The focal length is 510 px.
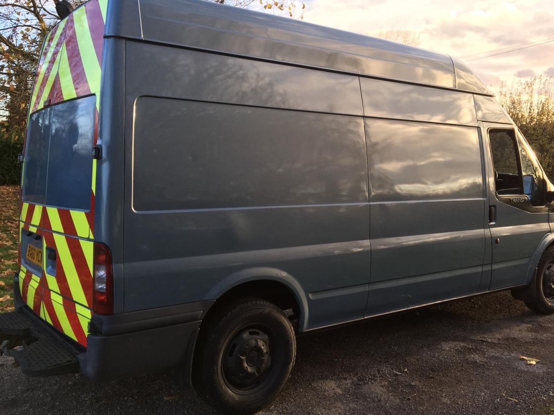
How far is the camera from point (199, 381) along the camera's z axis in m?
3.25

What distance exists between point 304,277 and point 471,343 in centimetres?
204

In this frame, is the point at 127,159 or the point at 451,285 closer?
the point at 127,159

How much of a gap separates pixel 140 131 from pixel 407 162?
7.37 feet

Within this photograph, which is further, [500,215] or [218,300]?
[500,215]

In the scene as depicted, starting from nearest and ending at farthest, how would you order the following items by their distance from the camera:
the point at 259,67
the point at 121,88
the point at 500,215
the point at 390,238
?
1. the point at 121,88
2. the point at 259,67
3. the point at 390,238
4. the point at 500,215

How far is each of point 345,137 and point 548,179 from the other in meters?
2.82

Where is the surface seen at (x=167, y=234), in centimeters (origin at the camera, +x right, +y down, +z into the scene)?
(-63, 15, 299)

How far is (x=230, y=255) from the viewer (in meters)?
3.22

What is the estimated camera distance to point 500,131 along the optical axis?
5.06 metres

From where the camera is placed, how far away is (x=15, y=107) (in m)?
10.8

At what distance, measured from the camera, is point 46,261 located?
3.50 meters

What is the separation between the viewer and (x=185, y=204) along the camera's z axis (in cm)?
306

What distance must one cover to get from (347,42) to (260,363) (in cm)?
246

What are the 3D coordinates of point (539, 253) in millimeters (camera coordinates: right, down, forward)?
(2695, 468, 5222)

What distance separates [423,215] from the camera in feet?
13.9

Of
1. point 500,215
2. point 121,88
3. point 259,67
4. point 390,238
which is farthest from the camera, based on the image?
point 500,215

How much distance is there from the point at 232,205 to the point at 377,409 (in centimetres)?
168

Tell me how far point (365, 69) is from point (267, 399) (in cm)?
254

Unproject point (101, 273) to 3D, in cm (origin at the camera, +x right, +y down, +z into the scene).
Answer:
(-97, 37, 284)

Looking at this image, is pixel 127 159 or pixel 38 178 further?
pixel 38 178

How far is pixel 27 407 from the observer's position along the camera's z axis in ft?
11.3

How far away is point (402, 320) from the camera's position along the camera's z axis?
528 cm
